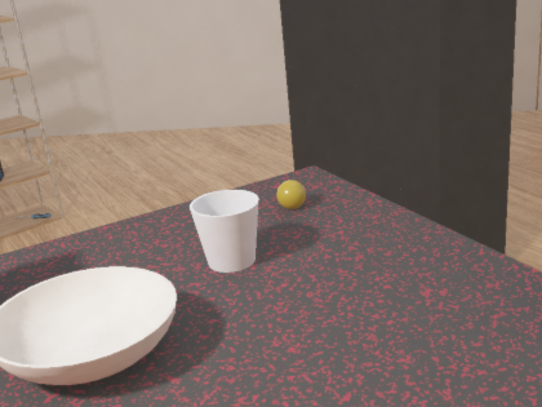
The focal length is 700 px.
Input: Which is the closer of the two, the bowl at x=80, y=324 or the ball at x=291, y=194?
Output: The bowl.
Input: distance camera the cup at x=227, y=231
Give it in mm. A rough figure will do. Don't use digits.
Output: Seven hundred eighty-seven millimetres.
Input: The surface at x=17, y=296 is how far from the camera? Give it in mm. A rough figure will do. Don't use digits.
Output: Seven hundred eleven millimetres.
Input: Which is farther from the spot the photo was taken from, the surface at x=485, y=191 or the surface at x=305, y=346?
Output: The surface at x=485, y=191.
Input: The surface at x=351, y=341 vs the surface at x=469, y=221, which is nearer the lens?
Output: The surface at x=351, y=341.
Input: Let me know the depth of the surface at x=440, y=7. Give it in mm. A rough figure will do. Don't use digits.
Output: One thousand six hundred fifty millimetres.
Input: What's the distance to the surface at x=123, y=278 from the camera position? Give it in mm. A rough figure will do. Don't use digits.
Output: Seven hundred forty-six millimetres.
